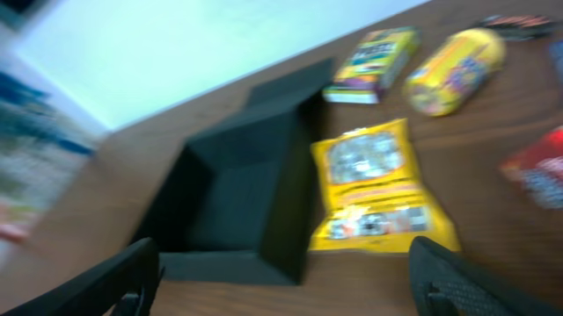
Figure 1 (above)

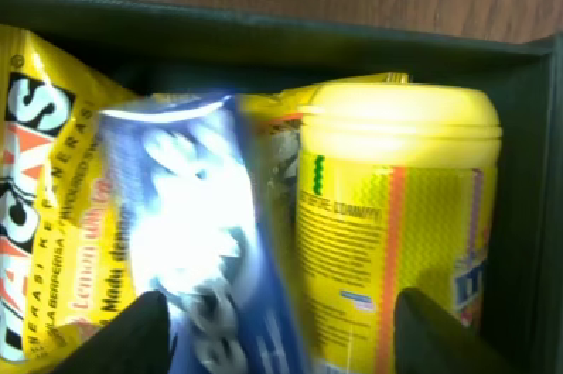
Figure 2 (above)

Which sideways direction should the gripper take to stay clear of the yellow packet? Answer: Right
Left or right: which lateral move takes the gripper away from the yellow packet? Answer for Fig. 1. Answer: Left
